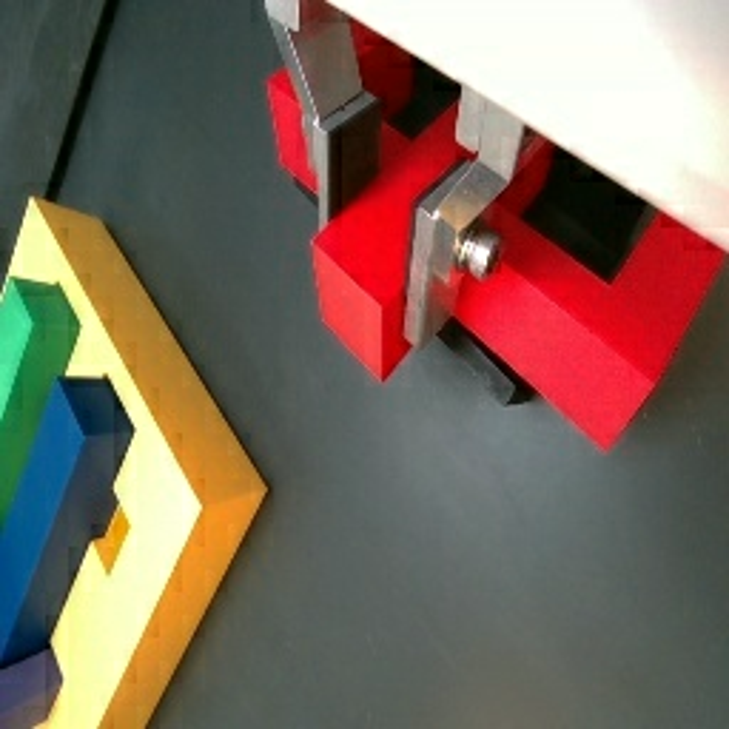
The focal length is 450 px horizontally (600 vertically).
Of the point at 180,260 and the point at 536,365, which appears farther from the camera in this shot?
the point at 180,260

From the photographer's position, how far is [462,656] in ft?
0.691

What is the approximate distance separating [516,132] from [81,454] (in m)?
0.235

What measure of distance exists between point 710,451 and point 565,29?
160 mm

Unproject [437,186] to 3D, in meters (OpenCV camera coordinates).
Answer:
(0.023, -0.039, 0.126)

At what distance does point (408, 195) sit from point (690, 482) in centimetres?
13.6

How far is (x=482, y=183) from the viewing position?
123mm

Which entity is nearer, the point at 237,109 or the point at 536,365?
the point at 536,365

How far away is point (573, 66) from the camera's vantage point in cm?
6.2

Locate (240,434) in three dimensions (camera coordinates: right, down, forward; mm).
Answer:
(-73, 32, 283)

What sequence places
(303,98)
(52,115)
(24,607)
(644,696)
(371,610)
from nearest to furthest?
(303,98) < (644,696) < (371,610) < (24,607) < (52,115)

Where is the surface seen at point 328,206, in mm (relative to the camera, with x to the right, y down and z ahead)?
(-9, -42, 156)

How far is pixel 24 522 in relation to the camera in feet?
0.833

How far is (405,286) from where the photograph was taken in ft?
0.475

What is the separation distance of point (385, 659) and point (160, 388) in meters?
0.172

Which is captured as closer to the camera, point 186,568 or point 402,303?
point 402,303

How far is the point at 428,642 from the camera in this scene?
21.9 cm

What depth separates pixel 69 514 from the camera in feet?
0.810

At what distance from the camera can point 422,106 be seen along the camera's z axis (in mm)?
220

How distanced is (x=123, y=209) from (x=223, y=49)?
0.126 meters

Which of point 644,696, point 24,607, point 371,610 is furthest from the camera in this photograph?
point 24,607

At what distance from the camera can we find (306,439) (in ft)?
0.848

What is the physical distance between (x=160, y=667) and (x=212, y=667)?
0.105 ft
